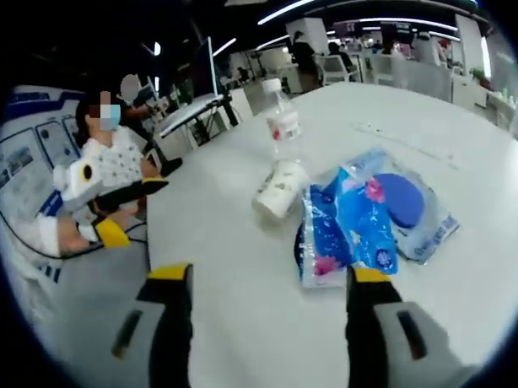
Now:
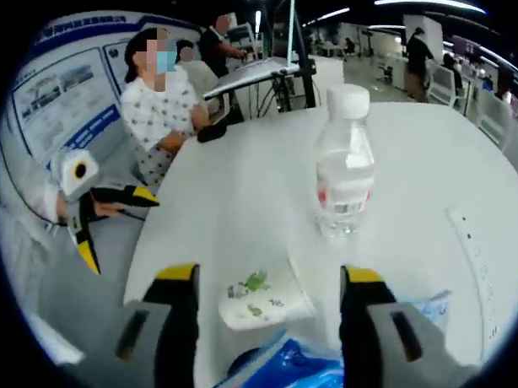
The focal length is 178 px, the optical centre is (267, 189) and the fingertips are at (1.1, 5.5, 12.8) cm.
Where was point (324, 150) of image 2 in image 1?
[266, 113]
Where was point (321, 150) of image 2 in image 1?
[265, 114]
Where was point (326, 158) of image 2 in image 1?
[270, 113]
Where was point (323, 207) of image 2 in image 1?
[279, 140]
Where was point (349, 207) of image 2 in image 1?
[292, 132]
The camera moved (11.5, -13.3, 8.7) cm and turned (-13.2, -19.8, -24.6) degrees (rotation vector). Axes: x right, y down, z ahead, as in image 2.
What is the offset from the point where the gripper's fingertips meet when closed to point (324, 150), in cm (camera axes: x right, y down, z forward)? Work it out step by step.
In image 1: (266, 113)
Lens distortion: too large to triangulate
Estimated depth ≈ 14.3 cm
Right of the camera ≈ 4.9 cm
Down from the camera ≈ -3.3 cm
From the fingertips = (right, down, depth) − fingertips = (4.9, -3.3, 14.3) − (1.1, 5.5, 12.8) = (3.8, -8.8, 1.5) cm
Would closing now pinch that exact spot? no
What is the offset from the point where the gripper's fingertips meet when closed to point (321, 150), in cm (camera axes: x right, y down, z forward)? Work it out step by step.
In image 1: (265, 114)
Lens distortion: too large to triangulate
Estimated depth ≈ 14.8 cm
Right of the camera ≈ 4.8 cm
Down from the camera ≈ -3.4 cm
From the fingertips = (right, down, depth) − fingertips = (4.8, -3.4, 14.8) − (1.1, 5.5, 12.8) = (3.7, -8.9, 2.0) cm
Would closing now pinch that exact spot? no
